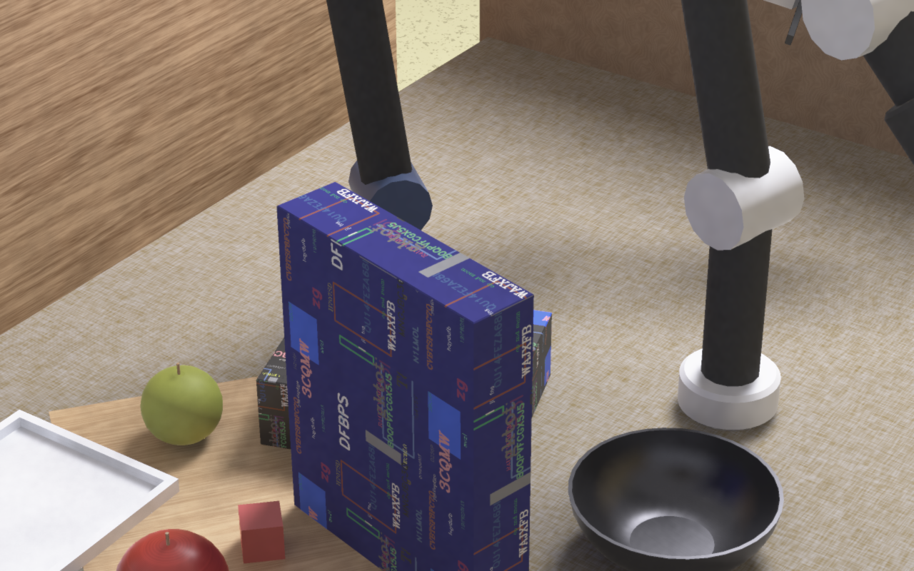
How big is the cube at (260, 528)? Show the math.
Physical span ~ 4.5 cm
Endpoints: (258, 502), (264, 561)
Span in pixels = sqrt((264 - 258)**2 + (561 - 502)**2) = 59 px
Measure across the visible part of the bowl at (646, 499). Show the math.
Physical span ~ 15.9 cm
Endpoints: (570, 499), (783, 499)
Span in pixels = 783 - 570 = 213 px
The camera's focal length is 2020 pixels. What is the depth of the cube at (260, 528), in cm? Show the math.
Distance = focal length * physical span / span in pixels = 2020 * 4.5 / 59 = 154.1 cm
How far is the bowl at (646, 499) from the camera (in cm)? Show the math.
Distance = focal length * physical span / span in pixels = 2020 * 15.9 / 213 = 150.8 cm
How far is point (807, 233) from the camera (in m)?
1.943
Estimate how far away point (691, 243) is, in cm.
192.7
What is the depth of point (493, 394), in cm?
135.1
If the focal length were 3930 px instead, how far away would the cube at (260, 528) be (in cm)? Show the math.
Distance = focal length * physical span / span in pixels = 3930 * 4.5 / 59 = 299.7 cm
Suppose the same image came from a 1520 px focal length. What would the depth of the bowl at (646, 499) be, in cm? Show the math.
Distance = focal length * physical span / span in pixels = 1520 * 15.9 / 213 = 113.5 cm
